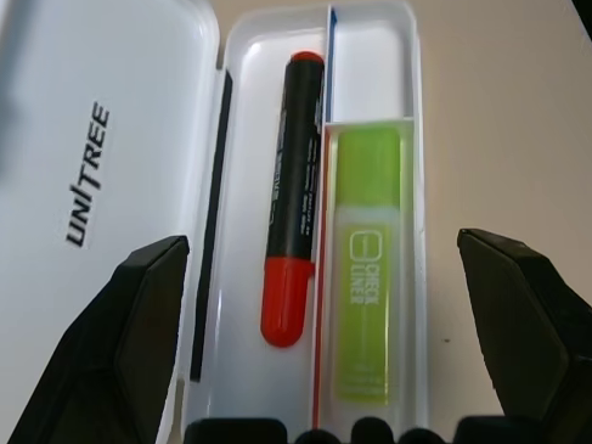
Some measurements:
Along the camera's viewing axis, pixel column 467, row 399 is 6.5in out.
Comparing pixel column 169, row 342 and pixel column 426, row 35, the smaller distance from the camera belongs to pixel column 169, row 342.
Relative to pixel column 105, row 166, pixel column 400, row 69 is further back by 1.8in.
